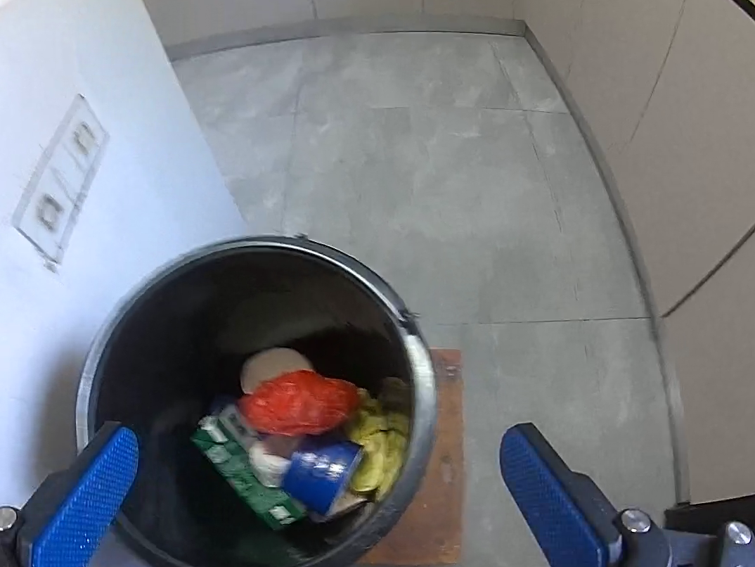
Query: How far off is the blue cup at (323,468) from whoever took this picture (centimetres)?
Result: I'd estimate 34.1 centimetres.
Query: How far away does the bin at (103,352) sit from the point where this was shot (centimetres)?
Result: 28.2 centimetres from the camera.
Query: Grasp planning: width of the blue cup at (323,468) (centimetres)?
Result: The blue cup at (323,468): about 5.2 centimetres.
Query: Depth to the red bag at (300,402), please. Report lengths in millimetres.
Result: About 344 millimetres from the camera.
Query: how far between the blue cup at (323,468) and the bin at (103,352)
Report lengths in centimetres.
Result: Roughly 19.7 centimetres in a straight line.
